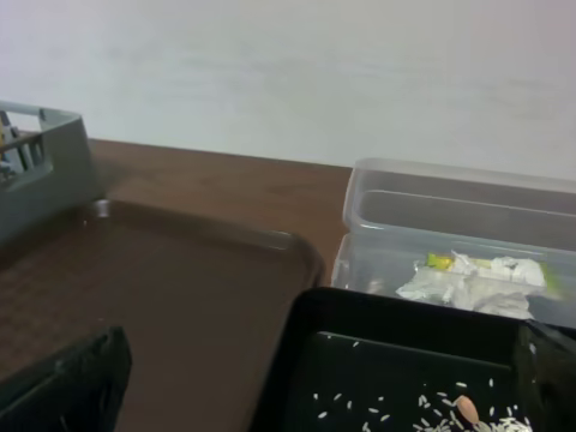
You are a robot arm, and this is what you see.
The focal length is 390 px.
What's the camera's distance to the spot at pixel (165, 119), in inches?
25.5
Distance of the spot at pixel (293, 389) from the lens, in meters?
0.273
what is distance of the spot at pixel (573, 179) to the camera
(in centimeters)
54.8
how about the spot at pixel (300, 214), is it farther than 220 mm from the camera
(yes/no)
Yes.
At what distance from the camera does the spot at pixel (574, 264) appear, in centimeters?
37.4
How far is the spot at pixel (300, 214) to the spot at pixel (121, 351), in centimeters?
39.3
